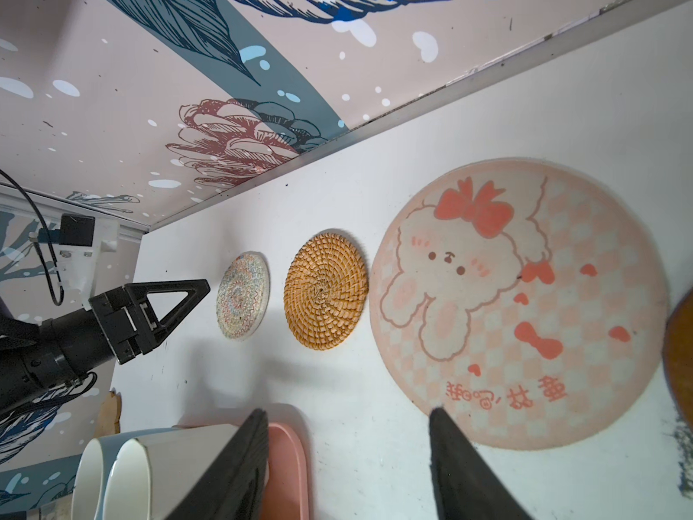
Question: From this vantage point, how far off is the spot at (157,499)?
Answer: The depth is 19.8 centimeters.

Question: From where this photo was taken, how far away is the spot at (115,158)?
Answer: Its depth is about 45.5 centimeters.

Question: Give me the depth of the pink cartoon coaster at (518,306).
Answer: Roughly 18.4 centimeters from the viewpoint.

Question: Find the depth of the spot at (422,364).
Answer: Its depth is about 21.5 centimeters.

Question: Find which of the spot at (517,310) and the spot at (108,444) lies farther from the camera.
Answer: The spot at (108,444) lies farther out.

